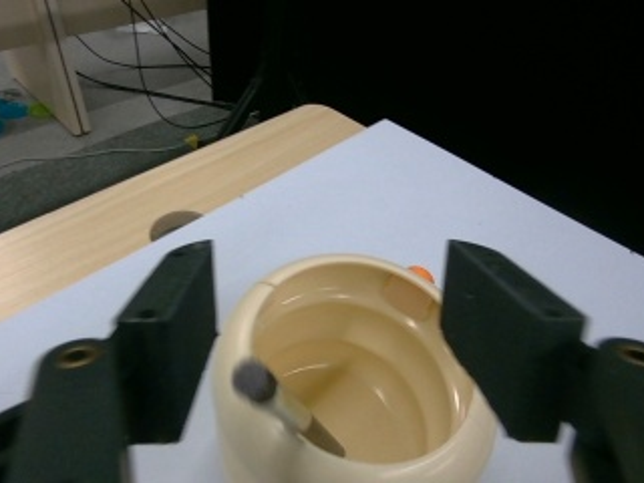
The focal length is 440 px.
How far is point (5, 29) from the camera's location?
1168 millimetres

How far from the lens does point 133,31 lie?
6.979ft

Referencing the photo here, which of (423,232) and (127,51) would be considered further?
(127,51)

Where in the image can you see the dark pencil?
[286,411]

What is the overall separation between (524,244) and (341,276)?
23.1cm

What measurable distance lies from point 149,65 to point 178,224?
1.893m

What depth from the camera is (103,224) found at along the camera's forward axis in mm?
338

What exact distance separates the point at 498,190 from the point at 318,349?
0.261m

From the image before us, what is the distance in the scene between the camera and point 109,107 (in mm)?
1653

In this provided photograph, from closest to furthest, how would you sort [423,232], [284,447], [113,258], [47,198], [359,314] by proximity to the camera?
[284,447]
[359,314]
[113,258]
[423,232]
[47,198]

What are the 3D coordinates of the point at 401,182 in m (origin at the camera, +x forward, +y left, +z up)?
(0.395, -0.070, 0.053)

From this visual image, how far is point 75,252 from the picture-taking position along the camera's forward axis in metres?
0.314

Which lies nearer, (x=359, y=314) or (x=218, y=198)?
(x=359, y=314)

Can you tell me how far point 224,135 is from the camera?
1.318m

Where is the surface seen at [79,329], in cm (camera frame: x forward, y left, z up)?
(24.7, 14.2, -5.1)

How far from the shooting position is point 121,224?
34.0 centimetres

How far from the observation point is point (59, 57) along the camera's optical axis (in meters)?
1.309
